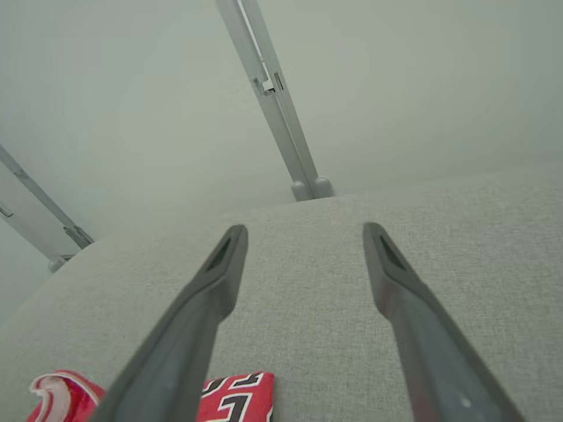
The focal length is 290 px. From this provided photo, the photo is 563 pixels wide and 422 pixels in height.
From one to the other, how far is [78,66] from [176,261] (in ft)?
2.13

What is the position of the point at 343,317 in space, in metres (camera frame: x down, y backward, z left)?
(0.093, -0.250, -0.054)

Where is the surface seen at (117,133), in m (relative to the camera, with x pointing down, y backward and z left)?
(-0.224, -0.842, 0.472)

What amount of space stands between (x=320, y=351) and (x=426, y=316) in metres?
0.19

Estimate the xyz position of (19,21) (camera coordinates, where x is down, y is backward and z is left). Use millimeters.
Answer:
(-468, -694, 650)

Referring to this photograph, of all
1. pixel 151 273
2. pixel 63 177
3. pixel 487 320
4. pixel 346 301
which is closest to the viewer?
pixel 487 320

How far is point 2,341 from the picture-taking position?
457 millimetres

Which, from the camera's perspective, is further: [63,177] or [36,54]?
[63,177]

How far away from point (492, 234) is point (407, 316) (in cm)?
25.5

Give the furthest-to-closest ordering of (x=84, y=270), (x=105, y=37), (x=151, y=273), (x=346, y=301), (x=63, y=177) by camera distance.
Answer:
(x=63, y=177)
(x=105, y=37)
(x=84, y=270)
(x=151, y=273)
(x=346, y=301)

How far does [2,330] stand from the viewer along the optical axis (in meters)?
0.49

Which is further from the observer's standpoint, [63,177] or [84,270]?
[63,177]

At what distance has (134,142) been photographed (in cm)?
84.7

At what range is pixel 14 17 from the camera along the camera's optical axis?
690mm

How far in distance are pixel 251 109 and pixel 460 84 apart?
0.43m

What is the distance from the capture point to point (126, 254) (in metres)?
0.52

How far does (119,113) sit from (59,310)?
1.807ft

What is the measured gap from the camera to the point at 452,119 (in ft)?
1.82

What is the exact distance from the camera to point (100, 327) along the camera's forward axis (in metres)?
0.37

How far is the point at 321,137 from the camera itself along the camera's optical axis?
2.199 ft

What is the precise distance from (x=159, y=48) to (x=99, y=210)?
28.44 inches

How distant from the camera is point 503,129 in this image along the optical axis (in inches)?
21.06

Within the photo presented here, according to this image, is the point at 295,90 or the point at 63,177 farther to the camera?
the point at 63,177
